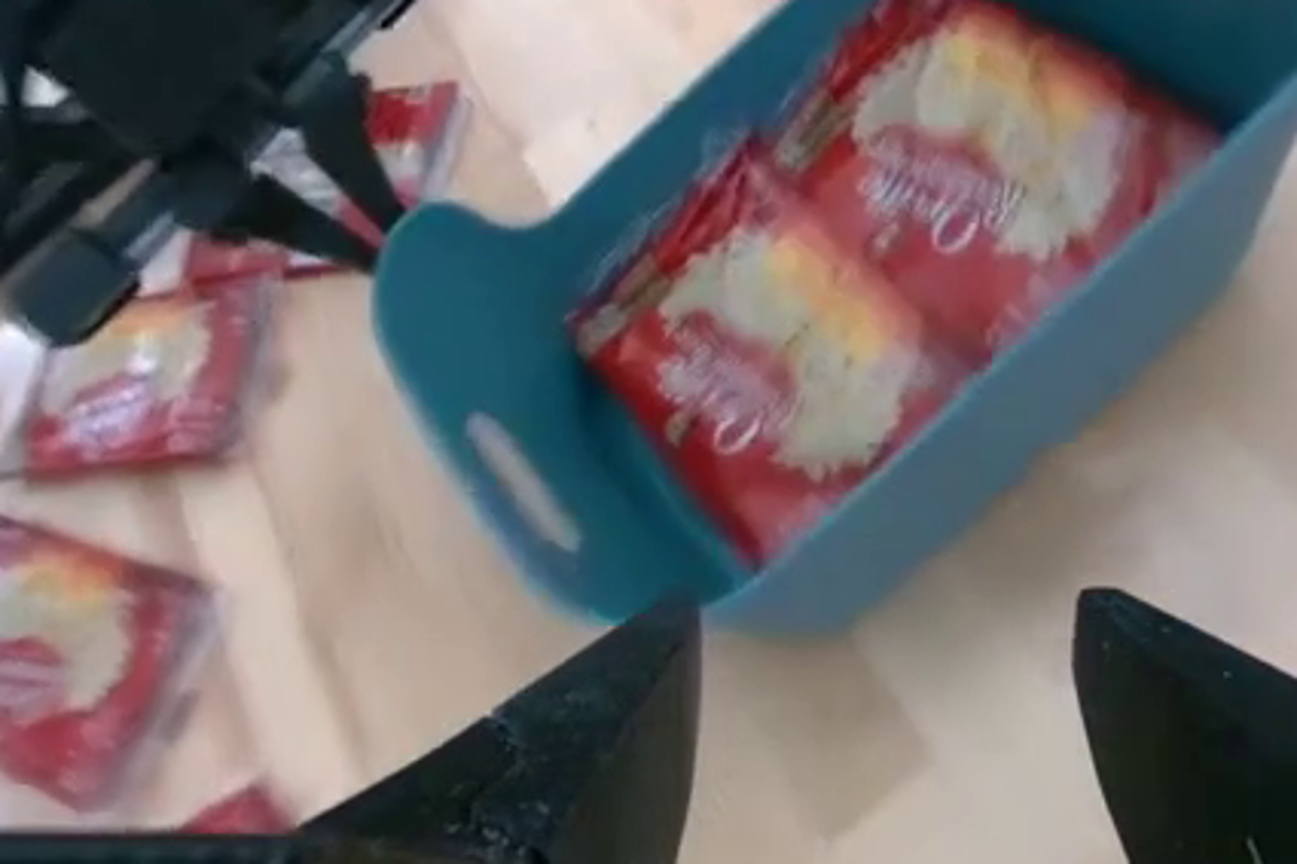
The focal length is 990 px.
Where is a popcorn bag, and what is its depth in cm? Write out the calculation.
Position in the image: (984, 154)
Opposite edges: (873, 262), (1072, 43)
Size in the image = √((1072 - 873)² + (262 - 43)²) = 296 px
Actual size ≈ 10.2 cm
Depth = focal length · actual size / size in the image = 990 · 10.2 / 296 = 34.1 cm
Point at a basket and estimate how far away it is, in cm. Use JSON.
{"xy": [1228, 29], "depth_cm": 29.6}
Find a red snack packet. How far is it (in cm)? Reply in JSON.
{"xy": [74, 636], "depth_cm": 45.5}
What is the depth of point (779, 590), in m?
0.261
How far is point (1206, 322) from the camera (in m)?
0.336
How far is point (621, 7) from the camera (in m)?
0.493
